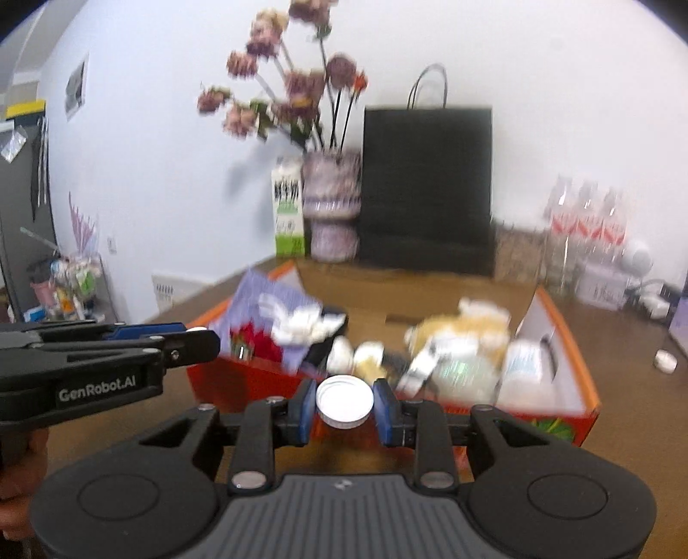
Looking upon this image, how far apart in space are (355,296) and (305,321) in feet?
0.453

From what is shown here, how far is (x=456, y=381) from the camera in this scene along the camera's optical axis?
0.227 m

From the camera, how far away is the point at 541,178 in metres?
0.536

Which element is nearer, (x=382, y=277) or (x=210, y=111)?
(x=382, y=277)

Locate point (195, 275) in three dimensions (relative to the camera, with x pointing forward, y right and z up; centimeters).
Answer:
(108.7, -55.4, 12.8)

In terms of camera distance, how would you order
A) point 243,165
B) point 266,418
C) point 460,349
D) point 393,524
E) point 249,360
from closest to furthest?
point 393,524 → point 266,418 → point 249,360 → point 460,349 → point 243,165

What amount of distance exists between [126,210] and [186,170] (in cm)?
50.4

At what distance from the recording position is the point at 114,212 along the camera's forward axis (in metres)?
1.193

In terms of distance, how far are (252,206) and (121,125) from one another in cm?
88.7

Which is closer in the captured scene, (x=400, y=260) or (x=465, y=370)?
(x=465, y=370)

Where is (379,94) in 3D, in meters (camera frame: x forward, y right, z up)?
(0.598, 0.078, 0.486)

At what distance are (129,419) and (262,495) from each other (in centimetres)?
29.3

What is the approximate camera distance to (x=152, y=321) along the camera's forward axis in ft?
1.459

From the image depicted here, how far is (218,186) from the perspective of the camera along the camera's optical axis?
887 millimetres

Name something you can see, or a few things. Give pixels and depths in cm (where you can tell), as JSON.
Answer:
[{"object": "yellow plush toy", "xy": [465, 329]}, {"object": "red flower", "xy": [254, 342], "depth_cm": 22.8}]

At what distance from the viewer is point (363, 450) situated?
23.0cm

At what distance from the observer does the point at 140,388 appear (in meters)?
0.100

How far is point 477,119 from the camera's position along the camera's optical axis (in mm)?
454
